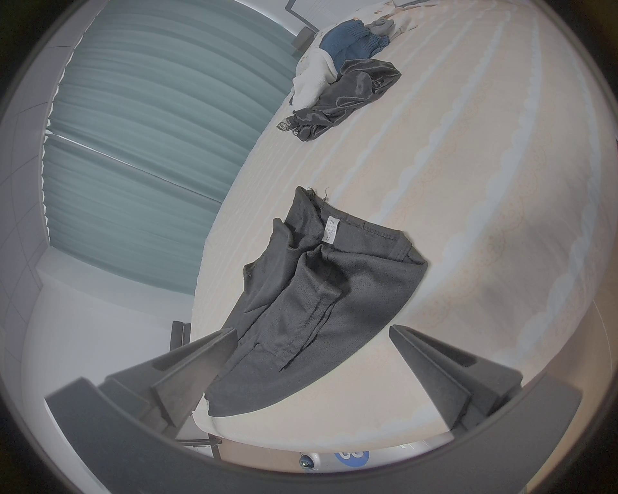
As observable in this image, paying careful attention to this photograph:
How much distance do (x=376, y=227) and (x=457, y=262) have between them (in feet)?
0.249

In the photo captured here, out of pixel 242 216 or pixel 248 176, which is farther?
pixel 248 176

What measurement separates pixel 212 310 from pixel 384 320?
627mm

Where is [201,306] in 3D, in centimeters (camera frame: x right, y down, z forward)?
(-58.3, 31.9, 77.7)

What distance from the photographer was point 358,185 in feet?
0.610

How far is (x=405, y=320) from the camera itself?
0.350 ft

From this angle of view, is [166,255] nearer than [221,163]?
No

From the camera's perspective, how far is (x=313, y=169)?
27.8 cm

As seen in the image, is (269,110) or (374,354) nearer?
(374,354)

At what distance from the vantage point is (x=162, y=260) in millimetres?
1720

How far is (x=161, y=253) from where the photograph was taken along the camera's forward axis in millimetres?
1661

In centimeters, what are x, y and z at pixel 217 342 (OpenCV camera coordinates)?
(-4.5, 4.7, 7.0)

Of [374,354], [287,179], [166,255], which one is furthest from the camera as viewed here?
[166,255]

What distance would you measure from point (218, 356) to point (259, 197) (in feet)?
1.520

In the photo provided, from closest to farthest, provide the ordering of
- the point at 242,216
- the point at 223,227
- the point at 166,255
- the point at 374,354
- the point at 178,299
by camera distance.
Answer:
the point at 374,354, the point at 242,216, the point at 223,227, the point at 166,255, the point at 178,299

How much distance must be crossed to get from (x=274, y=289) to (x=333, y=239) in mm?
98

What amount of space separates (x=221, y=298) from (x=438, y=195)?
1.858ft

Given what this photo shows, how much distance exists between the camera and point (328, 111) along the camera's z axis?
25.8cm

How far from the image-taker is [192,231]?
1.669 meters

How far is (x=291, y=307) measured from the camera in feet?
0.527

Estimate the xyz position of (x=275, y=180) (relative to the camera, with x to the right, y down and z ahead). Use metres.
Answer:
(-0.087, -0.173, 0.412)

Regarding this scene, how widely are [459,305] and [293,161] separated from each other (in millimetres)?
391

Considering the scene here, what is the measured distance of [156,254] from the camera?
164.5cm
